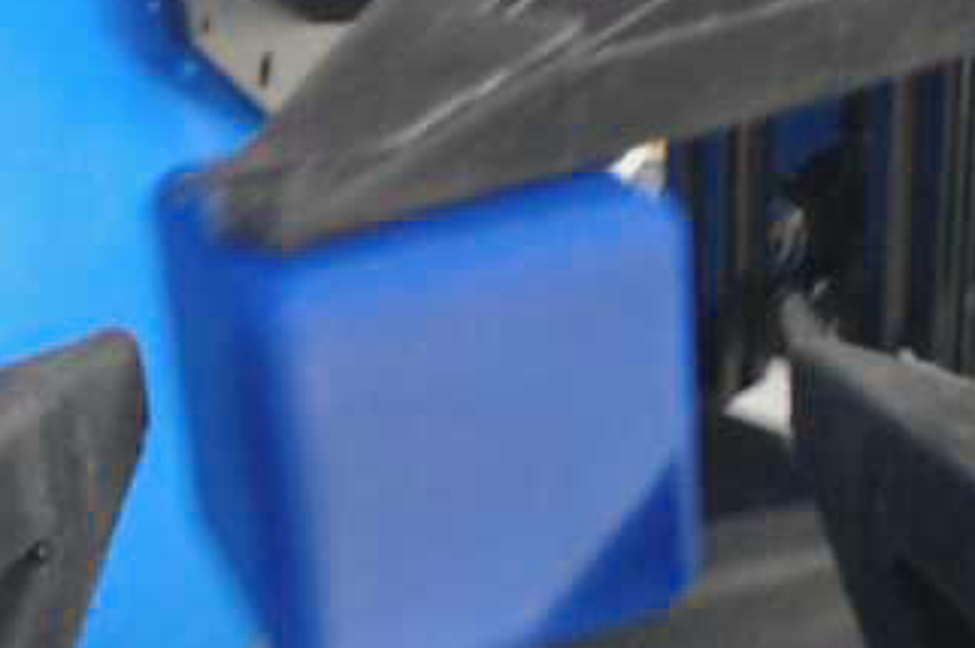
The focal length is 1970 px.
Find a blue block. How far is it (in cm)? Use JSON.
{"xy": [446, 407], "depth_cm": 16.5}
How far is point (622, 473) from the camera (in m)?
0.174
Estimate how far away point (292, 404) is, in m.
0.159
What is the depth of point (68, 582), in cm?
13.7
